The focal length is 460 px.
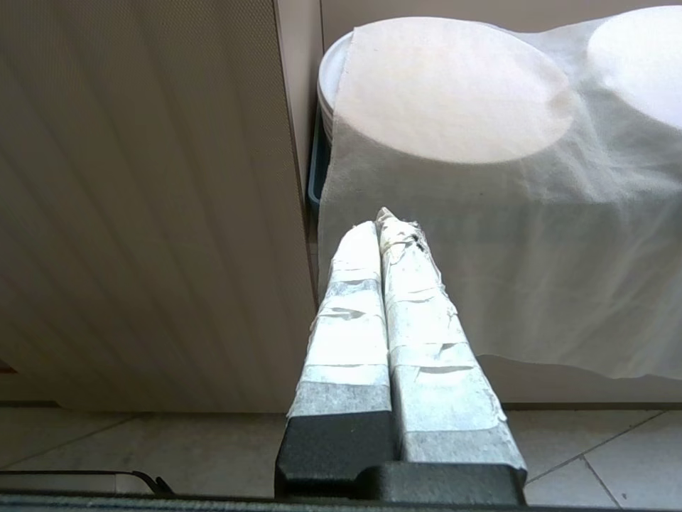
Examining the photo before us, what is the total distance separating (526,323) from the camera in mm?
479

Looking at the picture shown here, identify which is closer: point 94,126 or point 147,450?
point 94,126

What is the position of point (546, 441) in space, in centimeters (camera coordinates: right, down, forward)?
(30.6, 27.8, 67.8)

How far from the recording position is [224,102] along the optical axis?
0.939ft

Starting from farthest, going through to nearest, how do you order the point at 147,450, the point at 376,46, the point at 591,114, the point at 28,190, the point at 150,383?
the point at 147,450 > the point at 150,383 > the point at 376,46 > the point at 591,114 > the point at 28,190

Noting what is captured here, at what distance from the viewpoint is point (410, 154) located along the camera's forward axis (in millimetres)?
356

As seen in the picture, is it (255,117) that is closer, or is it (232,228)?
(255,117)

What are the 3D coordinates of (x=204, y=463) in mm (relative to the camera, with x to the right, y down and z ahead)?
(-206, 311, 682)

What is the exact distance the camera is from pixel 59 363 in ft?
1.895

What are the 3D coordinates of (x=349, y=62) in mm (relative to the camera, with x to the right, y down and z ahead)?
(8, -186, 442)

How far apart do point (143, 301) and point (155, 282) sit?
0.134 ft

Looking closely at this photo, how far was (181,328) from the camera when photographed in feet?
1.637

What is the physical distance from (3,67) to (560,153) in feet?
1.295

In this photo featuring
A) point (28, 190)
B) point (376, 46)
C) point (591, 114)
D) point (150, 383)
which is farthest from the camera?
point (150, 383)

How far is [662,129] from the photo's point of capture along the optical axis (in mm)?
380

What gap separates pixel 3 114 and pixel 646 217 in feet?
1.602

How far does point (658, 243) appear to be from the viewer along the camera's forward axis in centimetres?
39.5

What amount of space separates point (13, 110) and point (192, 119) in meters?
0.118

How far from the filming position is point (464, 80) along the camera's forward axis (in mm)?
426

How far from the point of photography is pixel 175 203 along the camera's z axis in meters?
0.355

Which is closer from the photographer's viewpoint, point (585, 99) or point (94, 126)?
point (94, 126)

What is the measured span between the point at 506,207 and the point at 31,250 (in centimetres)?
41.3

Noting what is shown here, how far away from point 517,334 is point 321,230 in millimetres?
256
